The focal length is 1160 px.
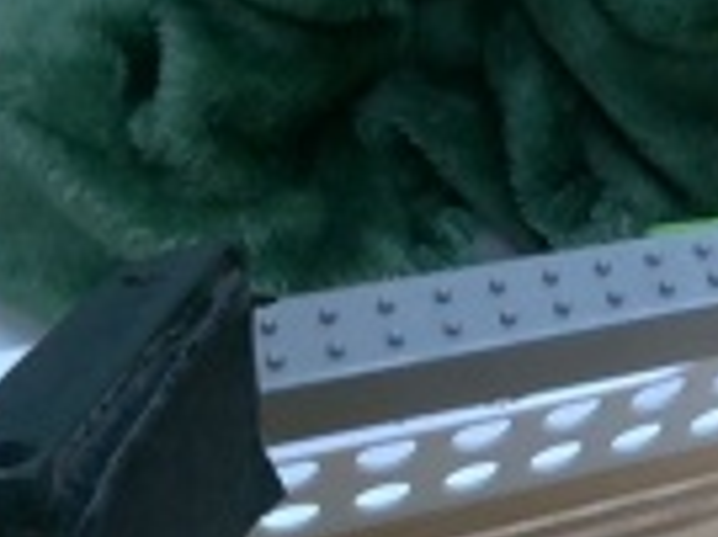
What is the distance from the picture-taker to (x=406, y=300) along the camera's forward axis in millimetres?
128

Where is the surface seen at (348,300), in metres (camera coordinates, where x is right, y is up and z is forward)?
(-0.001, -0.003, 0.128)

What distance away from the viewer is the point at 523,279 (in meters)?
0.130

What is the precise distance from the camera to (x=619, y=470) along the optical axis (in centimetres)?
19.9

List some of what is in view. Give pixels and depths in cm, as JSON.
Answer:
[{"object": "grey studded strip", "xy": [529, 326], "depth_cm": 12.6}]

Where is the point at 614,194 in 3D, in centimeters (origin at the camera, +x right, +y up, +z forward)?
(4.6, 1.3, 20.2)

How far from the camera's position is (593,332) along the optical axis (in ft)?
0.420

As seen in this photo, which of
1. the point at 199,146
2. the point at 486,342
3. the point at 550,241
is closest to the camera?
the point at 486,342

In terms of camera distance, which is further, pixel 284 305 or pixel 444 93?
pixel 444 93

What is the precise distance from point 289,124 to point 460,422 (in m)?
0.059

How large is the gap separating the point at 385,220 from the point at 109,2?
0.056m

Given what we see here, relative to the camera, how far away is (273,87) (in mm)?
184

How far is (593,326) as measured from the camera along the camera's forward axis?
0.127 meters

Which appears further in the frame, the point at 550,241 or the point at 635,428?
the point at 550,241

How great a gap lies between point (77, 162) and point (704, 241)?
0.098 metres

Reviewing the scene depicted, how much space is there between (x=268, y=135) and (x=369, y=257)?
2.5 centimetres

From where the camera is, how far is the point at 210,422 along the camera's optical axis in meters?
0.088

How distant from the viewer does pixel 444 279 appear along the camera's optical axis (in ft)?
0.426
